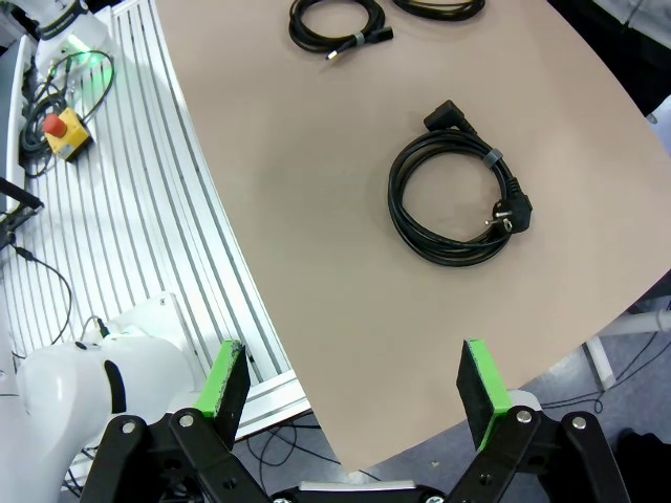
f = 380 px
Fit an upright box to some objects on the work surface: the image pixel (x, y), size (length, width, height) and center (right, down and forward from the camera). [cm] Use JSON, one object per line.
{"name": "coiled black power cable", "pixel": [449, 130], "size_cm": [15.8, 14.4, 4.0], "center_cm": [12.0, -6.4, 37.8]}

